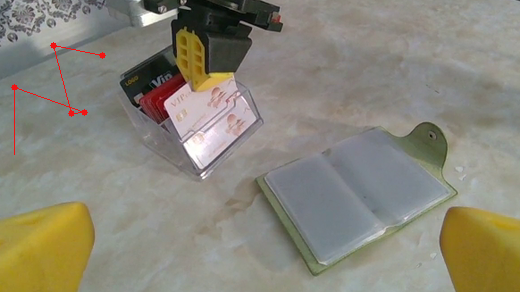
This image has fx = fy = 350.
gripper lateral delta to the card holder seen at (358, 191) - 9 cm to the right.
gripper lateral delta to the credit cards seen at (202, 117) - 6 cm to the left.
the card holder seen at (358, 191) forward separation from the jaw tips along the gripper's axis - 18 cm.
